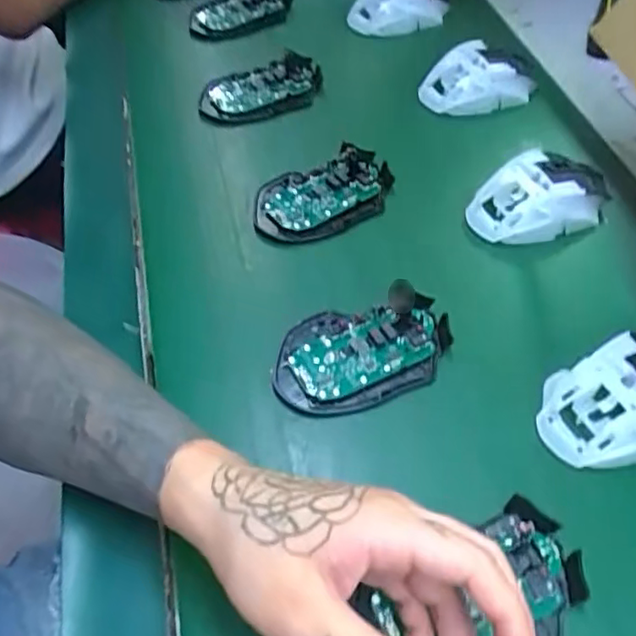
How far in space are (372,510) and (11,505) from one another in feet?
1.778

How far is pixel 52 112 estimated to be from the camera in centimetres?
73.9

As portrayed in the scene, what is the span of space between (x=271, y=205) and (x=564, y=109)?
28.4 cm

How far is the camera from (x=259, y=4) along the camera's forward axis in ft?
2.161

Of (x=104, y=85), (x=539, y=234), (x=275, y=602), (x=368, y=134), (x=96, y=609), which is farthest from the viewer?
(x=368, y=134)

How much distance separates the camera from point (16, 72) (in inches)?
30.01

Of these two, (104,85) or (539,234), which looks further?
(104,85)

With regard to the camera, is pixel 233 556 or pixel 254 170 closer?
pixel 233 556

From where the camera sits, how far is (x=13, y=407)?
319 mm

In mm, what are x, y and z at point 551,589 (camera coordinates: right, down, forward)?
(115, 134, 316)

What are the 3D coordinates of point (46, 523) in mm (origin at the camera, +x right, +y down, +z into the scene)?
(-287, 217, 677)

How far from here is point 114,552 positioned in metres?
0.334

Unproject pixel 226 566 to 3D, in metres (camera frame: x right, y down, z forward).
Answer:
(-0.036, 0.098, 0.253)

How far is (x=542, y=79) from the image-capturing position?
59.0cm

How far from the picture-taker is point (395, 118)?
676 mm

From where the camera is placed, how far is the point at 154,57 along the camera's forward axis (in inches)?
24.55

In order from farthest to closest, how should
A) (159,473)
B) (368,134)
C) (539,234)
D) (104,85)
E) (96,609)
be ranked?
(368,134), (104,85), (539,234), (96,609), (159,473)

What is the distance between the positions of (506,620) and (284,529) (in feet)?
0.289

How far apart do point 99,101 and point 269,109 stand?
14.9cm

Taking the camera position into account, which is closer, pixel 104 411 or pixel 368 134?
pixel 104 411

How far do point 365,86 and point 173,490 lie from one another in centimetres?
55.7

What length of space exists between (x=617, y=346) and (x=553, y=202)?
139 millimetres

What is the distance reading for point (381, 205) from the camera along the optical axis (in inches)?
19.54
